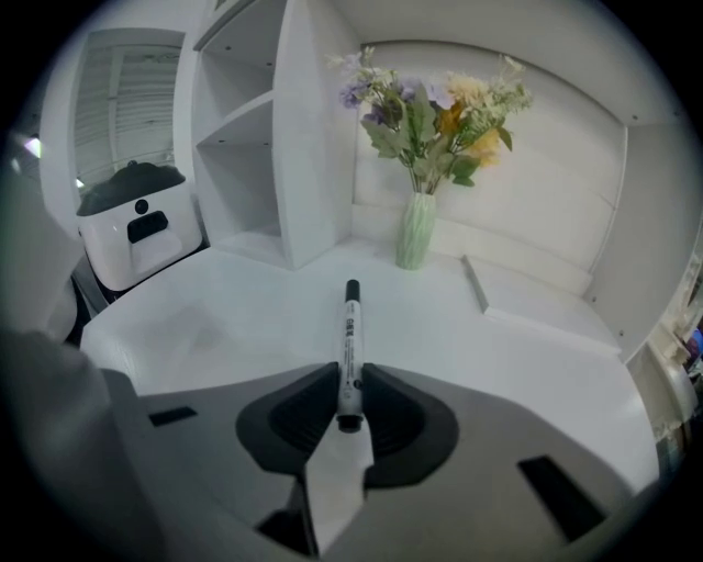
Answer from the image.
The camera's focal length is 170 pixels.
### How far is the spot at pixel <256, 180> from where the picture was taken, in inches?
roughly 15.4in

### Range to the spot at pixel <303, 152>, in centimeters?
roughly 19.6cm

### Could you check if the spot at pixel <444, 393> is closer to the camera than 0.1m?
yes

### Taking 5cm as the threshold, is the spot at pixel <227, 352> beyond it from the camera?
yes

